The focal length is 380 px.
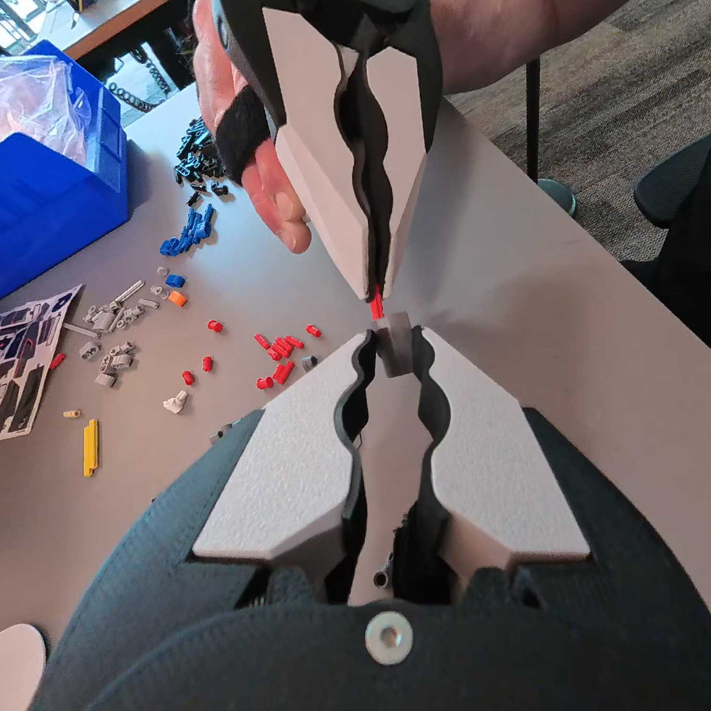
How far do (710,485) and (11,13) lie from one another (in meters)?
6.080

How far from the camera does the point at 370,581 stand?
0.576 feet

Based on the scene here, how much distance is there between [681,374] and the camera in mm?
160

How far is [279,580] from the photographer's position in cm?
5.8

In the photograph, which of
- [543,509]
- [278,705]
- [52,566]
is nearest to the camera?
[278,705]

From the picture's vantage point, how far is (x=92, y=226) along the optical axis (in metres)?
0.423

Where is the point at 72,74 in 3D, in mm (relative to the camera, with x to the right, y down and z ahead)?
(-307, -306, 472)

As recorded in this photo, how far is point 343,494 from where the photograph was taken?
2.84 inches

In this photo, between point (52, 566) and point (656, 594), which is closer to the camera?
point (656, 594)

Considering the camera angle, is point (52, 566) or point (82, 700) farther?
point (52, 566)

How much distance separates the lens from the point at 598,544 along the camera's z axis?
0.193 feet

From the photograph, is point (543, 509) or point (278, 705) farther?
point (543, 509)

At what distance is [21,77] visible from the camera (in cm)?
44.6

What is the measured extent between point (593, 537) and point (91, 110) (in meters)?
0.576

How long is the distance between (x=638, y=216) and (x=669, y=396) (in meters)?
1.139

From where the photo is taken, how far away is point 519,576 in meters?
0.057

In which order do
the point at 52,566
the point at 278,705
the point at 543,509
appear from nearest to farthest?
the point at 278,705 → the point at 543,509 → the point at 52,566

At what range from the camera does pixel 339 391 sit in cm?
10.1

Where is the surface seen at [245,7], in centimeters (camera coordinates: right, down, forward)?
(-3.5, -11.5, 13.8)

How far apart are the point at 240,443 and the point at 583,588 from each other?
7.0 centimetres

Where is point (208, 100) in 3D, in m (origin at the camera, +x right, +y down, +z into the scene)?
(-0.065, -0.114, 0.188)

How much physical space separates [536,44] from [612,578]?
37.5 cm

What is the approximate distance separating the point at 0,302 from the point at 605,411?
583 millimetres
